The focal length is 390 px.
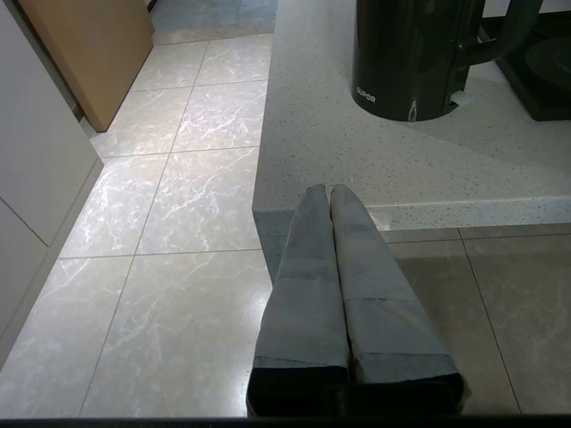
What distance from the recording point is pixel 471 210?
14.70 inches

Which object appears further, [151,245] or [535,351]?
[151,245]

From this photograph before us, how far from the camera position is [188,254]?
148.0cm

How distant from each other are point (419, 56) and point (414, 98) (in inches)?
1.93

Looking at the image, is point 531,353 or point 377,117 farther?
point 531,353

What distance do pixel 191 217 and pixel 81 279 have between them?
469mm

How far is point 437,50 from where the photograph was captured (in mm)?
394

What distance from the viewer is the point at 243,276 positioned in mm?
1383

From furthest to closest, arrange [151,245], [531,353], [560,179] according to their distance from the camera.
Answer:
[151,245]
[531,353]
[560,179]

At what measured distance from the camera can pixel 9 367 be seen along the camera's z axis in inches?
49.20

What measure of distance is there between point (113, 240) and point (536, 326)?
1533 millimetres

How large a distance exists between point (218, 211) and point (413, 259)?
79.7cm

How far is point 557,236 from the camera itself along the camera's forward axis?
1.340 meters

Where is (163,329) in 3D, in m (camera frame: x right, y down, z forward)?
(-0.398, 0.379, 1.269)

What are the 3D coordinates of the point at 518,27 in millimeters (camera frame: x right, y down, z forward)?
(210, -168, 341)

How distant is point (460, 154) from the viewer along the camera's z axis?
41.4cm

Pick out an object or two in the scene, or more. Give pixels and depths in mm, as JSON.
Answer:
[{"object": "kettle", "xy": [411, 56], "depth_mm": 401}]

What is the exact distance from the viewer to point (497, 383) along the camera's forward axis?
1.057 m
